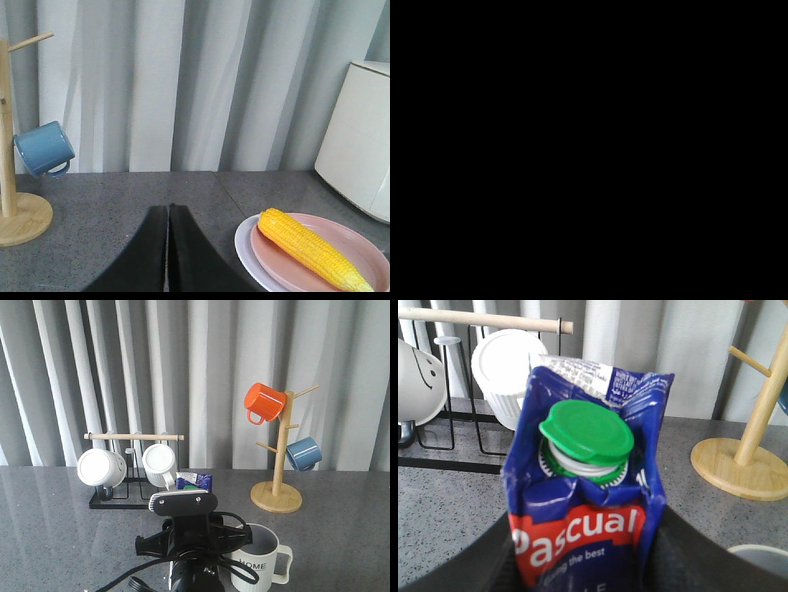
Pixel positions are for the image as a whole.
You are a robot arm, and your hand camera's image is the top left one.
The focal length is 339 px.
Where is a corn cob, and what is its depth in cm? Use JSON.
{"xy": [309, 250], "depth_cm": 50.2}
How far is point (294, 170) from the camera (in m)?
0.89
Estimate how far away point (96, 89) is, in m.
0.66
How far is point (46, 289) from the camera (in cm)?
45.0
